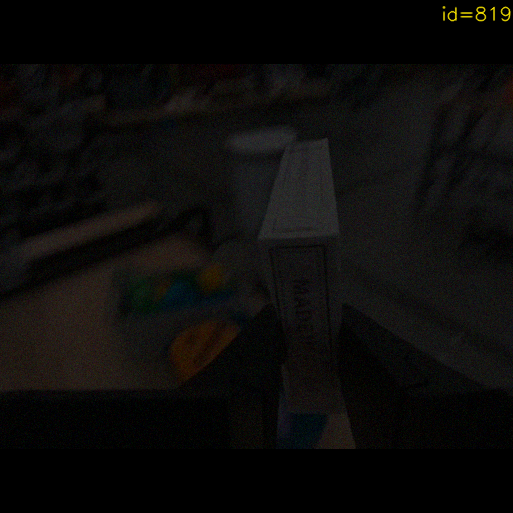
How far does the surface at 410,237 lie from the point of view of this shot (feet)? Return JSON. {"answer_ft": 7.6}
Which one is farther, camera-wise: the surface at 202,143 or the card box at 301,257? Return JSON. {"answer": "surface at 202,143"}
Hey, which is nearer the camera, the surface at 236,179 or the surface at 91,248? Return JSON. {"answer": "surface at 91,248"}
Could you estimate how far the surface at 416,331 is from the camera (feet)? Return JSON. {"answer_ft": 5.3}
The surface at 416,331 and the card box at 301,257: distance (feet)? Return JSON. {"answer_ft": 5.8}
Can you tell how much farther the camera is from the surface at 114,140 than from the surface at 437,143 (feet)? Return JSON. {"answer_ft": 5.1}
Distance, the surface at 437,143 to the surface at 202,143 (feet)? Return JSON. {"answer_ft": 9.1}
